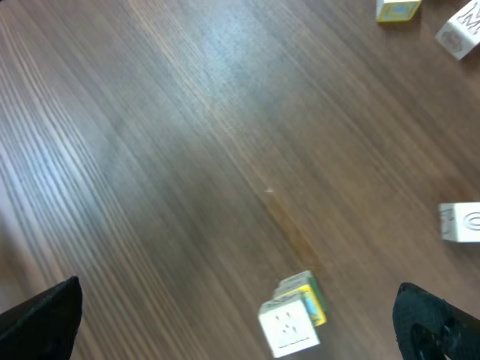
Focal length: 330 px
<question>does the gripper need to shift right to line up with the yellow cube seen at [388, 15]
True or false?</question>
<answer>true</answer>
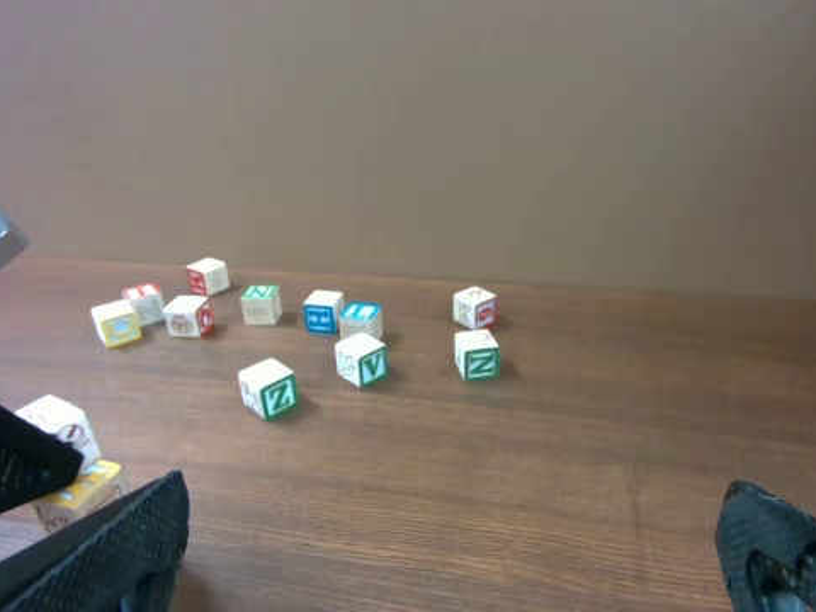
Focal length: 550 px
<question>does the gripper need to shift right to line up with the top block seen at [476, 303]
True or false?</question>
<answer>true</answer>
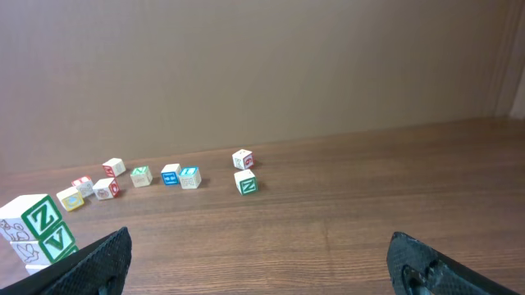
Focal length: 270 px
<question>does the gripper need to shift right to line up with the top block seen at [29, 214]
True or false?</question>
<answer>false</answer>
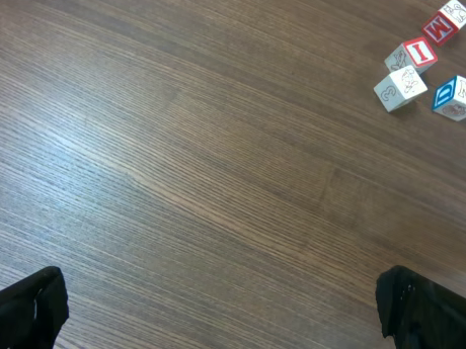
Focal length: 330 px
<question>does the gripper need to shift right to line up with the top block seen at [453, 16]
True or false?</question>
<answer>true</answer>
